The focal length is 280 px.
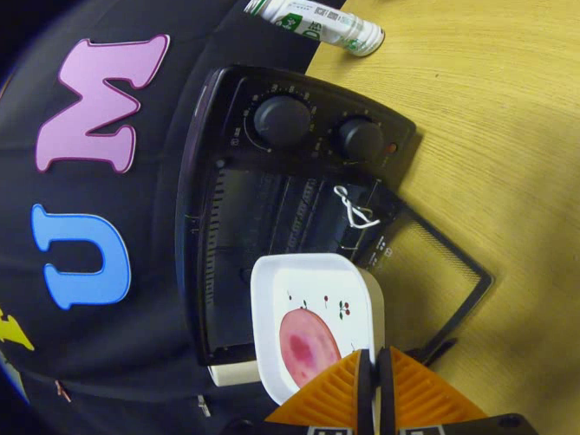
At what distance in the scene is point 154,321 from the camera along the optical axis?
2.585ft

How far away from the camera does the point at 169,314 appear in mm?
803

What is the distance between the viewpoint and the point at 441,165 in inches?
8.93

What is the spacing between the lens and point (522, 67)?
145mm

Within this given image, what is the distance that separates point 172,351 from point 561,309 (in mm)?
1068

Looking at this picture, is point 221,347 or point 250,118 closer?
point 250,118

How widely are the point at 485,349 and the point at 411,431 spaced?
18.3 cm

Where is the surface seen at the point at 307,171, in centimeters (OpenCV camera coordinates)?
(1.2, -4.0, 21.3)

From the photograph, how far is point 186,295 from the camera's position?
0.24 m

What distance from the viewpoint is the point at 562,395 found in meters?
0.09

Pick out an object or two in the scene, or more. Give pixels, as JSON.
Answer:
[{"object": "round pink slice", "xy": [304, 345]}, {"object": "toaster oven", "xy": [285, 209]}, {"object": "white plate", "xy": [316, 295]}, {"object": "white-and-green tube", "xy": [318, 22]}, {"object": "glass door", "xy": [446, 274]}]

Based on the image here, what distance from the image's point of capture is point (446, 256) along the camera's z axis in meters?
0.21

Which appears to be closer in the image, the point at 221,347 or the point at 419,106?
the point at 419,106

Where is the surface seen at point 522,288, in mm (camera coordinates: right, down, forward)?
(167, 60, 151)

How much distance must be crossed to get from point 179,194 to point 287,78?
0.12m

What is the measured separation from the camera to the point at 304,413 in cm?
7.9

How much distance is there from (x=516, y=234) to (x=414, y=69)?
23.3 cm

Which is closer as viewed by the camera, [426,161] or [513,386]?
[513,386]
